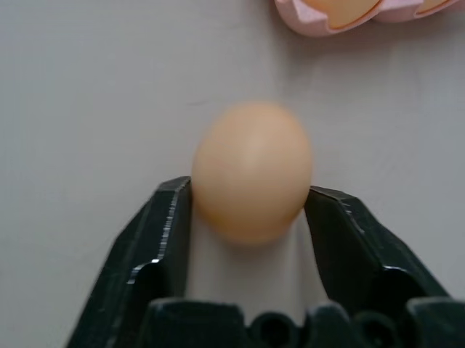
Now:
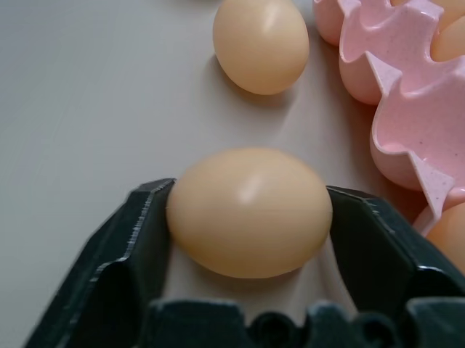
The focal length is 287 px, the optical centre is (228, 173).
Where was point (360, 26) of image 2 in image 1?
out of view
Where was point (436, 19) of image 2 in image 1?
out of view
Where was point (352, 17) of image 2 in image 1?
out of view
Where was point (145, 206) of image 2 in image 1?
on the gripper
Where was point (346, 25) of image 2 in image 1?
out of view
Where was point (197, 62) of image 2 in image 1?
out of view
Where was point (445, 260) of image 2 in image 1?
on the gripper
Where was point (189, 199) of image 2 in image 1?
moved
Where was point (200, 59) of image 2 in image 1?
out of view
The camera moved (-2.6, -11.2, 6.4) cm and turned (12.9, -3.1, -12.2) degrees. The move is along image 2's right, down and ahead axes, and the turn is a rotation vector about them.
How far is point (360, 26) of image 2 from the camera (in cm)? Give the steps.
Same point in image 1: out of view, so can't triangulate
Depth by eye ~ 13.9 cm
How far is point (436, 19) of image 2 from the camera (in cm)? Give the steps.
Same point in image 1: out of view, so can't triangulate
Depth by eye ~ 13.2 cm
